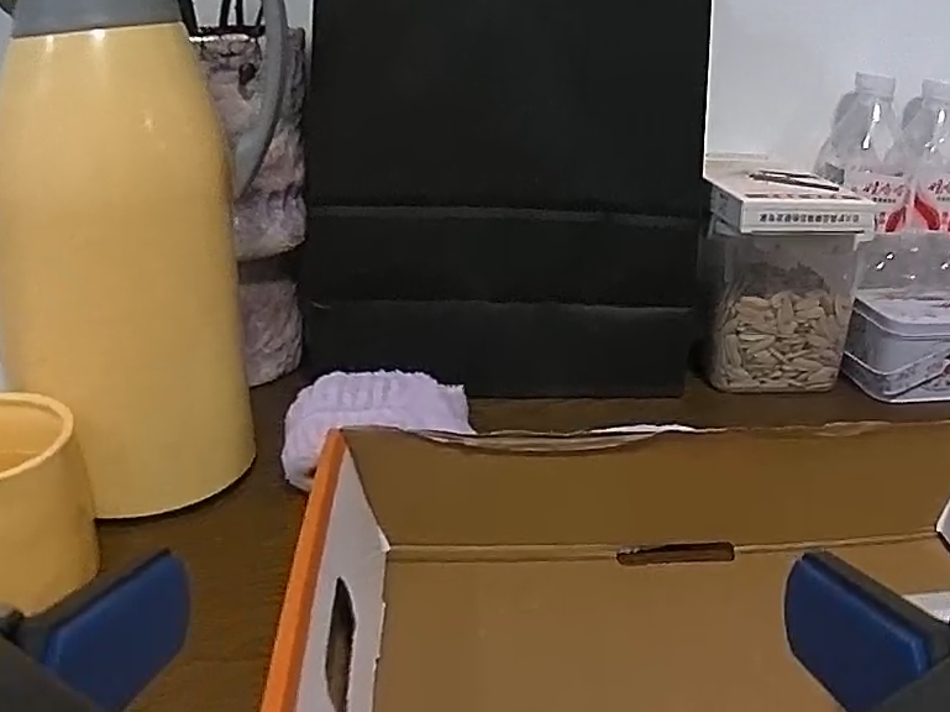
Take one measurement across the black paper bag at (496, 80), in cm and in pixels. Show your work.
Real size: about 24.7 cm
Opposite edges: (312, 72), (705, 90)
Size in the image = sqrt((705 - 312)^2 + (90 - 72)^2) = 393 px
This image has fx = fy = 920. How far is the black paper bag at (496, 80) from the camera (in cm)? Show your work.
Depth = focal length * real size / size in the image = 920 * 24.7 / 393 = 57.8 cm
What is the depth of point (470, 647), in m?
0.37
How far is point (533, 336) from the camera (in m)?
0.60
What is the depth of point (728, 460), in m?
0.42
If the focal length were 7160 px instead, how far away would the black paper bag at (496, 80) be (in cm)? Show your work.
Depth = focal length * real size / size in the image = 7160 * 24.7 / 393 = 450.0 cm
